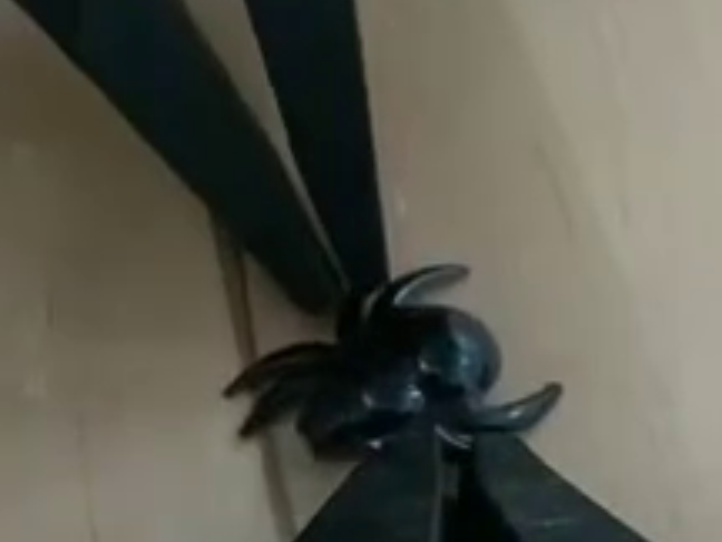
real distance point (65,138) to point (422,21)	2 inches
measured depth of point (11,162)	5 inches
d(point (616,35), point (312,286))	2 inches
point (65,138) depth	5 inches
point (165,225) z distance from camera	5 inches
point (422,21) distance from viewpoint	6 inches
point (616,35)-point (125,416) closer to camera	point (125,416)
